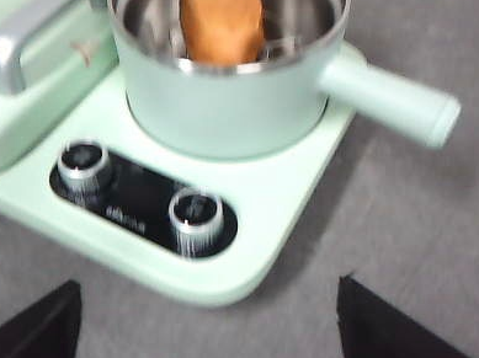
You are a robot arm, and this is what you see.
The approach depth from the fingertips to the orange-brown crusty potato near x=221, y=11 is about 26 cm.
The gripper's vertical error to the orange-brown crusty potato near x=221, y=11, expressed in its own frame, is 4 cm up.
